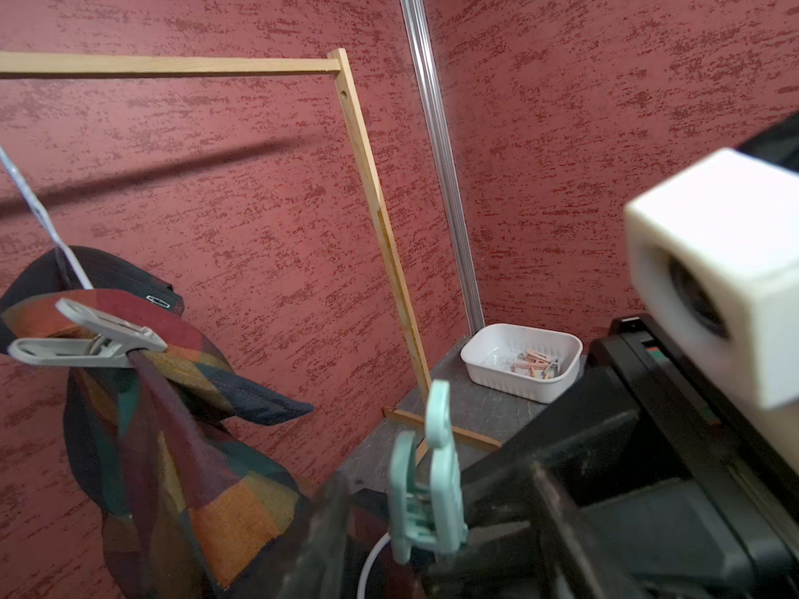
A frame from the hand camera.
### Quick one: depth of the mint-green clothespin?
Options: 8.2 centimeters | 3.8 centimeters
8.2 centimeters

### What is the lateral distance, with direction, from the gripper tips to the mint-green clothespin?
left: 0.3 centimeters

